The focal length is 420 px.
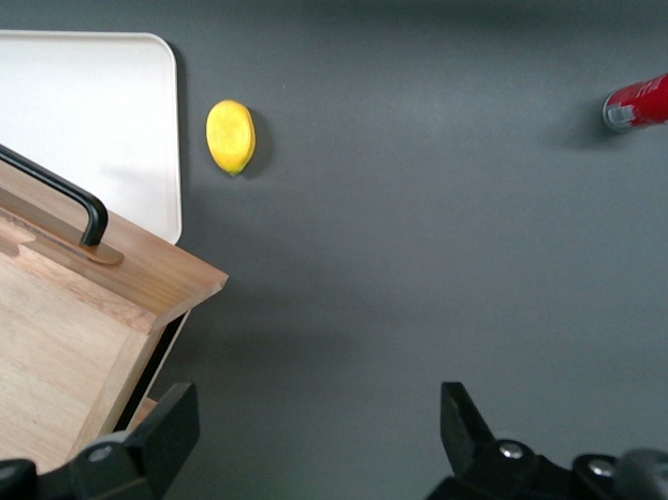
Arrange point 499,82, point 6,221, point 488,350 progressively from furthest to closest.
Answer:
point 488,350 > point 499,82 > point 6,221

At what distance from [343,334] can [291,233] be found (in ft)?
0.501

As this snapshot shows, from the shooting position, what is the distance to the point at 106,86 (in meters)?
0.519

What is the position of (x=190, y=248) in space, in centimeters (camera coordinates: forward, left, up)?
(54.9, 18.9, 0.2)

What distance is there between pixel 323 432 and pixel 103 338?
410 millimetres

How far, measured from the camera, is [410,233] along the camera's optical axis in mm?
535

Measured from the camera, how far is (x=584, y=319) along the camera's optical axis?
544mm

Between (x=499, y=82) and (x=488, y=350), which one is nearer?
(x=499, y=82)

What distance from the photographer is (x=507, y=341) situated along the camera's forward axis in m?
0.553

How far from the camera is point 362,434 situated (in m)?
0.583

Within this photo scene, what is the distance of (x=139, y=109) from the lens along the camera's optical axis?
52.2 centimetres

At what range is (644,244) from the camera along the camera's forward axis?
0.525 meters

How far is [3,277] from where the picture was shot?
0.837ft

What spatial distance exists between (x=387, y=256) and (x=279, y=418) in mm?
276

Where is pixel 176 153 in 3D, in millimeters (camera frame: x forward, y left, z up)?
(528, 200, 123)

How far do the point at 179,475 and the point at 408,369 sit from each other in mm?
370

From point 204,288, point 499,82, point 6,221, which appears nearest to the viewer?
point 6,221

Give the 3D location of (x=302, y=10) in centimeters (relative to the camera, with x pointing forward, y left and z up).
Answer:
(49.6, 3.8, 29.1)

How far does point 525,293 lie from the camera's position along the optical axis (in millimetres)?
542

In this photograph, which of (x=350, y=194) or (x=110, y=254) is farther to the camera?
(x=350, y=194)

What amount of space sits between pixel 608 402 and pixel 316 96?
1.876ft

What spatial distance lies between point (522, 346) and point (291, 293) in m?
0.320
